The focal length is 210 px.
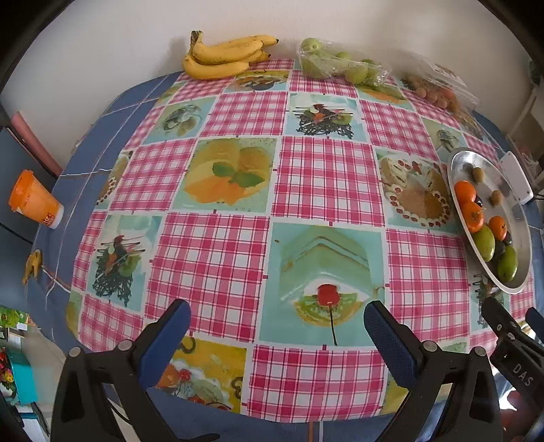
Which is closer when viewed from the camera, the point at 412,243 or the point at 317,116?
the point at 412,243

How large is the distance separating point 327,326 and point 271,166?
18.1 centimetres

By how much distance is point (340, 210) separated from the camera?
0.207m

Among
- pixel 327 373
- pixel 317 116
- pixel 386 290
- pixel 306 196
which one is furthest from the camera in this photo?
pixel 317 116

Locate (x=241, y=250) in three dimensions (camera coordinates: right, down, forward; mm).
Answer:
(-33, 10, 197)

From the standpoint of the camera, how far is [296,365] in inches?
6.05

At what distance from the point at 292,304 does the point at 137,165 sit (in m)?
0.299

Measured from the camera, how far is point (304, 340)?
0.533 feet

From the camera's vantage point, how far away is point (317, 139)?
245 mm

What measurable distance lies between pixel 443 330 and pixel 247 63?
0.544m

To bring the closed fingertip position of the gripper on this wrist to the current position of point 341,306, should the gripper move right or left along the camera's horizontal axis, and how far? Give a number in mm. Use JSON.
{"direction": "right", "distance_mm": 59}

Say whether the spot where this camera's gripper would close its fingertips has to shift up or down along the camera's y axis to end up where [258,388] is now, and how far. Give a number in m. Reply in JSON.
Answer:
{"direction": "down", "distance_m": 0.094}

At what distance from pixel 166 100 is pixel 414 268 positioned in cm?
51.2

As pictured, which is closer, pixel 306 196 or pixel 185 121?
pixel 306 196

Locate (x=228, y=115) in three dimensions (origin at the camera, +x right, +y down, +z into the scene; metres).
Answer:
(-0.073, -0.193, 0.278)

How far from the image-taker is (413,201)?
0.677ft

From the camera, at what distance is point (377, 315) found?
0.088 meters

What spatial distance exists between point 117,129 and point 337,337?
1.769 ft

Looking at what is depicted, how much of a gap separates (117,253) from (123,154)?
19.5 centimetres

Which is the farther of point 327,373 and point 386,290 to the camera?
point 386,290

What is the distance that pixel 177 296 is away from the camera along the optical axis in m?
0.183

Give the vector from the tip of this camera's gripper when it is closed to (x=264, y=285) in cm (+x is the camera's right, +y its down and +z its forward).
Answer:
(-1.0, 0.6, 5.3)

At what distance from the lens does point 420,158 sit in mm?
229

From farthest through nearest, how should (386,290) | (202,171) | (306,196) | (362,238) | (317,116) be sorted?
(317,116), (202,171), (306,196), (362,238), (386,290)

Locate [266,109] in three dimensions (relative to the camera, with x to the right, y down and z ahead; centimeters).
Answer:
(-1.4, -19.8, 27.5)

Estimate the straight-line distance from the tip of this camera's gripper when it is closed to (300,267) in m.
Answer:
0.062

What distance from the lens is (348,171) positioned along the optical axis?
22.5 cm
